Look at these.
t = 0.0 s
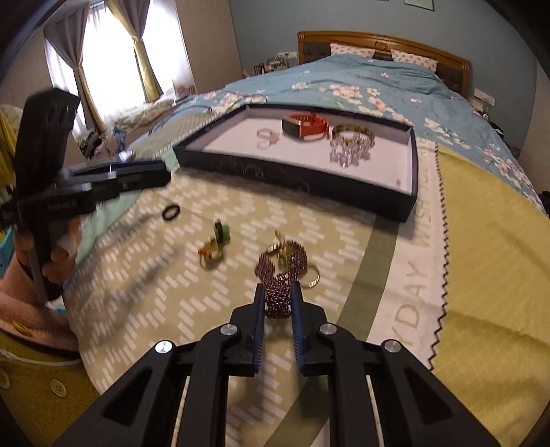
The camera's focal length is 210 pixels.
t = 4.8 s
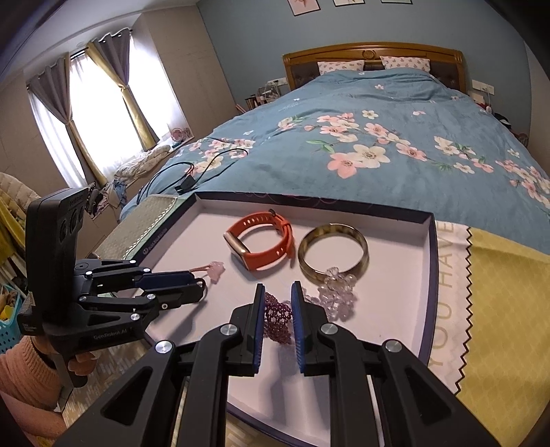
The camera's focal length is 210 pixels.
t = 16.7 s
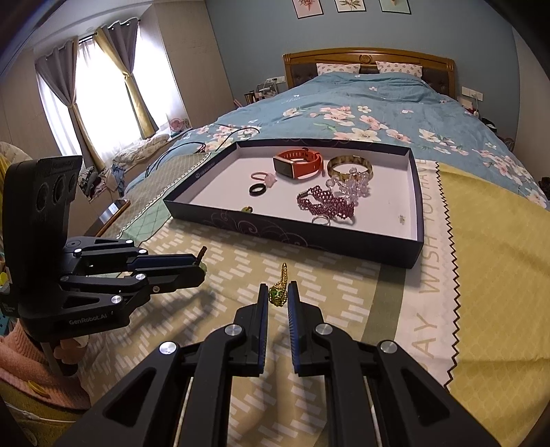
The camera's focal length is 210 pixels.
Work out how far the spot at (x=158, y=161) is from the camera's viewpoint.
88.3 cm
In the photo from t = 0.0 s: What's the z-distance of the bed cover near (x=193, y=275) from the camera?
15.6 cm
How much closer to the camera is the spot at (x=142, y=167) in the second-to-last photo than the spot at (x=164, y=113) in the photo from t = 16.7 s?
36.0 cm
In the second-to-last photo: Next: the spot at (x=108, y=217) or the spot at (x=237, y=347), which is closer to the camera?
the spot at (x=237, y=347)
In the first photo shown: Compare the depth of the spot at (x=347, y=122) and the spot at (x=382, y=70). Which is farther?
the spot at (x=382, y=70)
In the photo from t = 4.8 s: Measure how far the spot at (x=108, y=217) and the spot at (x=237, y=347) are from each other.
216.1 cm
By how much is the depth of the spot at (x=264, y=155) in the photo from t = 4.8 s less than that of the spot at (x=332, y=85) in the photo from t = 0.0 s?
13.9 cm
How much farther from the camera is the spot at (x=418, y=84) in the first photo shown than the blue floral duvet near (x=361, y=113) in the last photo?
27.8 cm
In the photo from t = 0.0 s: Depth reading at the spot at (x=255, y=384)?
10.2 cm
